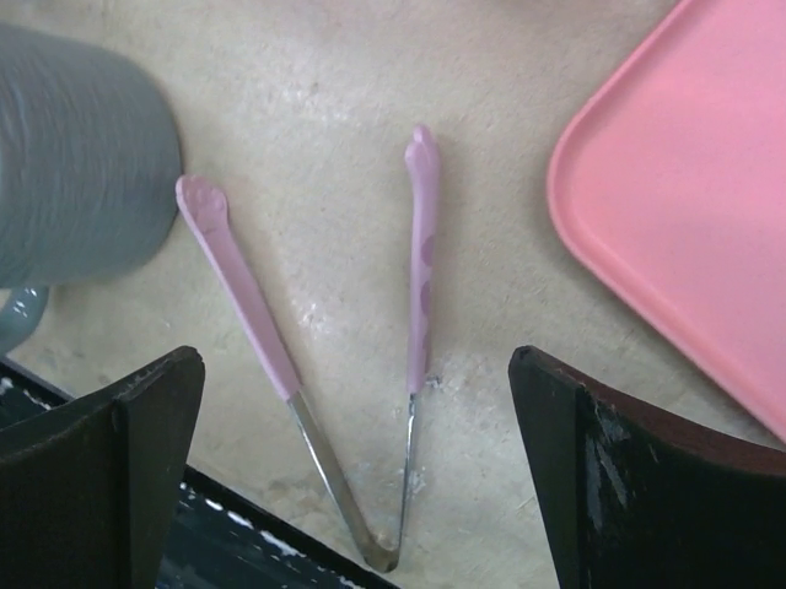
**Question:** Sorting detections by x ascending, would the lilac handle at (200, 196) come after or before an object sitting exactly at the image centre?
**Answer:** Before.

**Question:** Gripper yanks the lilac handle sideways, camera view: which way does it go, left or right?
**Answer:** Right.

